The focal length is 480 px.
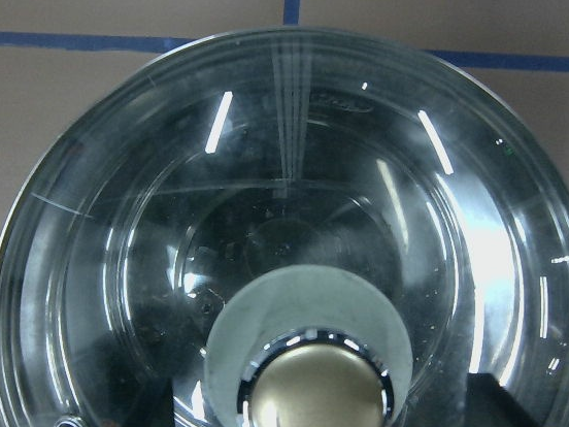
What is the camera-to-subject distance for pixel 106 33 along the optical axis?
0.302 meters

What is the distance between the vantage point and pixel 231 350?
15.5 cm

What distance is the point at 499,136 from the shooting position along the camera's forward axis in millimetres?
184

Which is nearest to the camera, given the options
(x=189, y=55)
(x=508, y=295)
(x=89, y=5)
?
(x=189, y=55)

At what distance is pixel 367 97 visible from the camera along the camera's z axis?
0.192 m

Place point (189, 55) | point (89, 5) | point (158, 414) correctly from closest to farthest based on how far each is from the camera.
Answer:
point (158, 414), point (189, 55), point (89, 5)

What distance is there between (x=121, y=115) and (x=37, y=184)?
1.58 inches

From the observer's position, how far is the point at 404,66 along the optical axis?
0.180m

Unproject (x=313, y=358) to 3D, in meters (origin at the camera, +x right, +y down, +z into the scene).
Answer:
(0.008, 0.040, 0.131)

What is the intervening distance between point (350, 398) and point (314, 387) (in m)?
0.011

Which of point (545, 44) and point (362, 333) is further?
point (545, 44)

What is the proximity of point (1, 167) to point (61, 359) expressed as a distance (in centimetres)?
17.1

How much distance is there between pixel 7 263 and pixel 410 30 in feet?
0.869

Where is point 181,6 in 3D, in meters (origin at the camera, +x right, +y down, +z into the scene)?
(-0.065, -0.131, 0.302)

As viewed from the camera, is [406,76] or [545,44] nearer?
[406,76]

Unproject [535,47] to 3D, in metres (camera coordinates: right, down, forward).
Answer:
(0.164, -0.108, 0.312)

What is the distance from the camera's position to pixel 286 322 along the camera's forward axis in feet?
0.474

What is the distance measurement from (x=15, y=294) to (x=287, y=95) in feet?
0.434

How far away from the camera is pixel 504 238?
0.658 ft

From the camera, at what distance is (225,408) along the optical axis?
153 mm

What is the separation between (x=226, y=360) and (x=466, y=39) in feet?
0.860

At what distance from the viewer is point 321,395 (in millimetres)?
132

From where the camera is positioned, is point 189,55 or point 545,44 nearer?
point 189,55
